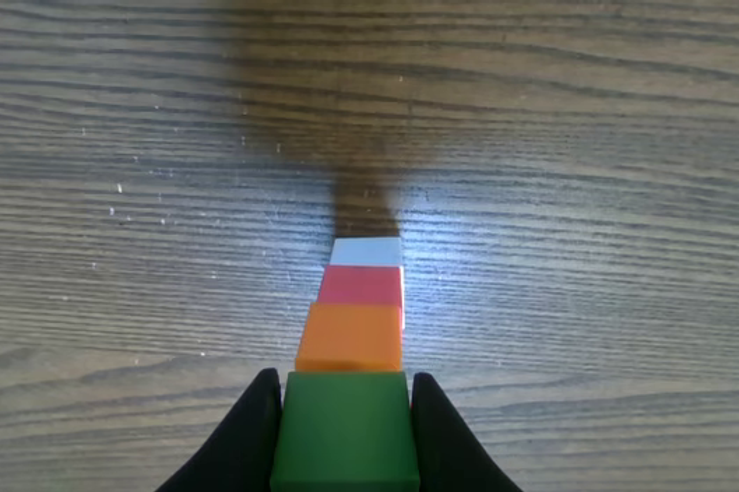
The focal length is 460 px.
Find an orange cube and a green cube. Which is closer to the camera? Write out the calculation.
Orange cube: at (349, 341), depth ~ 10.5 cm
Green cube: at (344, 453), depth ~ 7.4 cm
Compare the depths: 7.4 < 10.5
Answer: green cube
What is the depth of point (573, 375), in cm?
20.0
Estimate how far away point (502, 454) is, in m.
0.222
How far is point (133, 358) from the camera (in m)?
0.210
